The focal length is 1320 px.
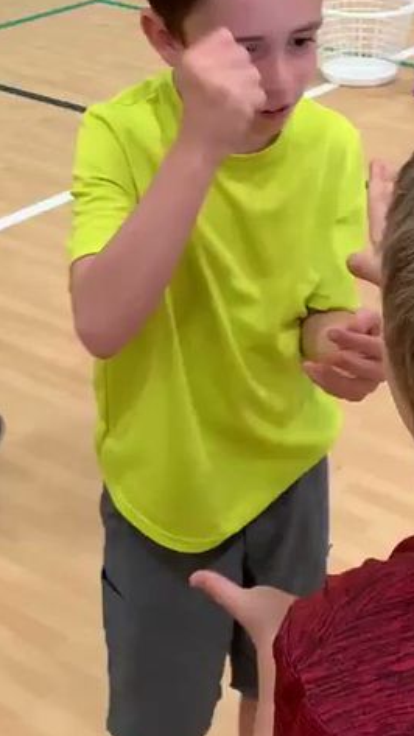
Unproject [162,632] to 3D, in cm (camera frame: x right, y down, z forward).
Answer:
(-4, 25, 126)

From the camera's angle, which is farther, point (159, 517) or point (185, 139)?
point (159, 517)

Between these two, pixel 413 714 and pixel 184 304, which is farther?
pixel 184 304

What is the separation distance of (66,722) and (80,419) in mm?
771

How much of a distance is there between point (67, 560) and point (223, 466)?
96 cm

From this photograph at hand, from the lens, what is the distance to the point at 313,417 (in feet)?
4.14

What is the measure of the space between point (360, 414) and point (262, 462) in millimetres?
1242

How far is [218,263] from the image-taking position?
1.15m

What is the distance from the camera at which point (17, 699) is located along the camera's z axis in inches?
72.2

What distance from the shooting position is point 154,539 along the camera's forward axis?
48.0 inches

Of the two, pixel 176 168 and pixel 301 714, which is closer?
pixel 301 714

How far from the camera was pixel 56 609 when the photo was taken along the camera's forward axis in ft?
6.56

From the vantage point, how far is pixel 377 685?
0.63 meters

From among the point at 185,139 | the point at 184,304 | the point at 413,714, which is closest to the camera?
the point at 413,714

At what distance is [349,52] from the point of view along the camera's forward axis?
420cm

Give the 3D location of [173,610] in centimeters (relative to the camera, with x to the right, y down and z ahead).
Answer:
(-3, 23, 125)

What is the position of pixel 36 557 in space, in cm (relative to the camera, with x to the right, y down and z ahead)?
(-27, 30, 211)

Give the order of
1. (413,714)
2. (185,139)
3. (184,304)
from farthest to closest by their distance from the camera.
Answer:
(184,304) > (185,139) > (413,714)

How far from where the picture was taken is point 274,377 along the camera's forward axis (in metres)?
1.21

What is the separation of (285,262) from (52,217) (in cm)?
209

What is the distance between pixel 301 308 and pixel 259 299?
0.05 meters

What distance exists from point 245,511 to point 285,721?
0.55 m

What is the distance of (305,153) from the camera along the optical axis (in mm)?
1164
